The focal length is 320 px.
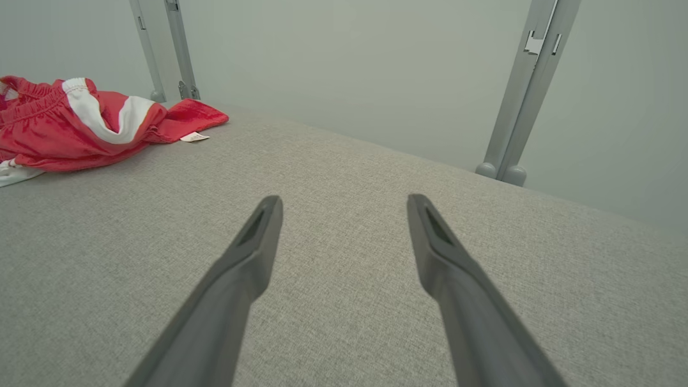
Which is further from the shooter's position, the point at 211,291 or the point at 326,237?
the point at 326,237

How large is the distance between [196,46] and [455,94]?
0.78 meters

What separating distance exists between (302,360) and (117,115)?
0.33 metres

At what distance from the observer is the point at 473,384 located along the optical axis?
2.48 inches

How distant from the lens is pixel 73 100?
12.41 inches

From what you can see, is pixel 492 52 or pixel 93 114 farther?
pixel 492 52

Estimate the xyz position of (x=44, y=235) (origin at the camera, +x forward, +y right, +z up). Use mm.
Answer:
(274, -275, -40)

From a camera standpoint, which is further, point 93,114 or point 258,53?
point 258,53

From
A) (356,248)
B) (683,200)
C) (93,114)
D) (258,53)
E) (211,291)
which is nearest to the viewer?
(211,291)

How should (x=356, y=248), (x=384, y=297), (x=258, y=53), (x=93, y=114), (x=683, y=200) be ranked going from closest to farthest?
(x=384, y=297) → (x=356, y=248) → (x=93, y=114) → (x=683, y=200) → (x=258, y=53)

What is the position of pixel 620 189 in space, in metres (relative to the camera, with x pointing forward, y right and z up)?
(0.582, 0.510, 0.008)

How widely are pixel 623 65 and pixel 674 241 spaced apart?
335 mm

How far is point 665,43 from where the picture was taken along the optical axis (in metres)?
0.45

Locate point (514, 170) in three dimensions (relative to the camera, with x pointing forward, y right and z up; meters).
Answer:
(0.657, 0.353, 0.048)

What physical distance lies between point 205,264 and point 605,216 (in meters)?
0.40

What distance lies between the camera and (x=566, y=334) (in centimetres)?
21.3

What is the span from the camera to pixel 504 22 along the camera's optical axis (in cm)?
53.2

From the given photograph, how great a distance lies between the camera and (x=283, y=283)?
0.770 ft

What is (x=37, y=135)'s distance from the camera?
0.32 m

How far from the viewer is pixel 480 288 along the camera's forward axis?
0.07 meters

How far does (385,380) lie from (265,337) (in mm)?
78

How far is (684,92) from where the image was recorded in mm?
470

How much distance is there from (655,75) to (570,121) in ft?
0.43
